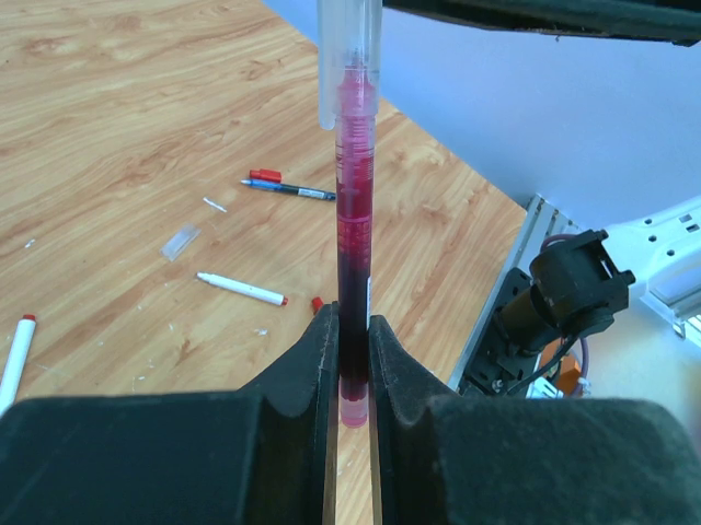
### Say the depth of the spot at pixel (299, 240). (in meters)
The camera is 0.451m from the spot at pixel (299, 240).

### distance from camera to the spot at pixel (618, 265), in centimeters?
The spot at pixel (618, 265) sits about 37.7cm away.

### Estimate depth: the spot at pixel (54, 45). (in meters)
It's about 0.457m away.

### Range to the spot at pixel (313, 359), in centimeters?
Roughly 9.9cm.

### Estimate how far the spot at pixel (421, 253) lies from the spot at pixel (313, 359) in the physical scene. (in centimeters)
I'd say 43.0cm.

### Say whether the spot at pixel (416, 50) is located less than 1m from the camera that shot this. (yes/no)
Yes

